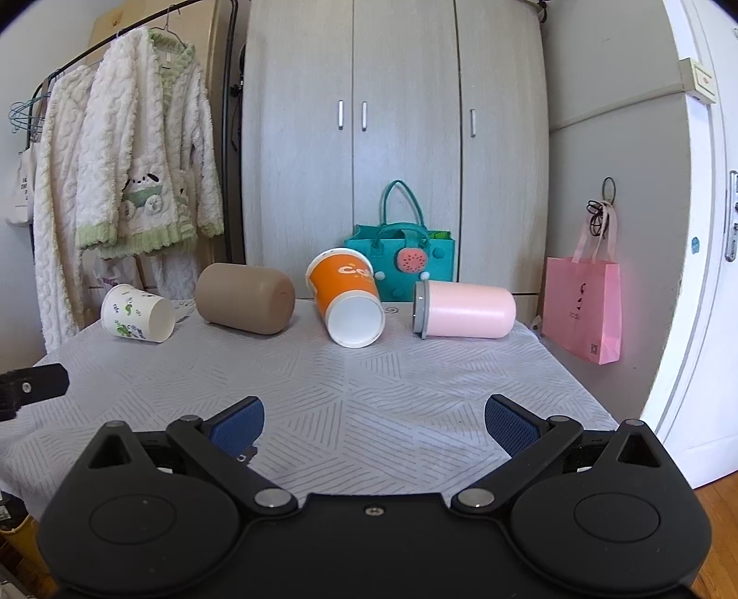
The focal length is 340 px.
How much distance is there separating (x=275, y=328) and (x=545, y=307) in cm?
92.7

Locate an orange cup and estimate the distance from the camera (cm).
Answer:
(347, 297), 33.2 cm

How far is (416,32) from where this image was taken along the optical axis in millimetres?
826

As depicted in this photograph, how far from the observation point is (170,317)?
36.3cm

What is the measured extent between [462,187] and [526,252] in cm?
34.2

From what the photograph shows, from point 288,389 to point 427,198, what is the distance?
0.92 meters

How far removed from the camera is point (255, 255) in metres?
1.05

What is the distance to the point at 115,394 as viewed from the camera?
0.24 meters

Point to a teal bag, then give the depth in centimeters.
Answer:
(400, 258), 87.9 centimeters

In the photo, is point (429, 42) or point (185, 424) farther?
point (429, 42)

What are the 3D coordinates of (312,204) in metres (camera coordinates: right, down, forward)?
(-0.183, -0.368, 1.013)

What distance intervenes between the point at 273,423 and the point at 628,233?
91.7cm

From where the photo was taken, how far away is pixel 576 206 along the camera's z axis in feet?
3.08

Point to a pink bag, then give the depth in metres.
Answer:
(582, 308), 0.825 metres

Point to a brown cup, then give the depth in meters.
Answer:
[245,298], 0.351 meters

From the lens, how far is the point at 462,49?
0.86m

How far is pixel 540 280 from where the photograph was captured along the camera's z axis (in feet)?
3.88

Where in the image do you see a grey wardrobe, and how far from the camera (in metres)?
(391,138), 0.963 metres

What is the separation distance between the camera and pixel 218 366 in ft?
1.00

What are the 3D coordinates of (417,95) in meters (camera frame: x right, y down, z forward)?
(0.144, -0.727, 0.915)

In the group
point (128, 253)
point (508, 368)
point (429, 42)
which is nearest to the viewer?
point (508, 368)
